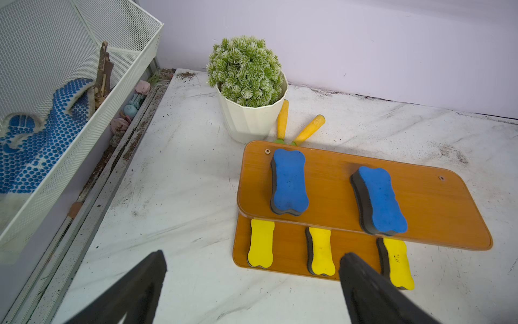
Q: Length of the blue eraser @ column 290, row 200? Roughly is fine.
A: 68 millimeters, roughly.
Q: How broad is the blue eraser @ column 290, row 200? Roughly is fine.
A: I'd say 35 millimeters.
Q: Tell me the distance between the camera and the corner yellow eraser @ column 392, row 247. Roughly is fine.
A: Depth: 305 millimeters.
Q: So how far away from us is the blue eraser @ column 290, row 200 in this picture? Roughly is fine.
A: That's 188 millimeters.
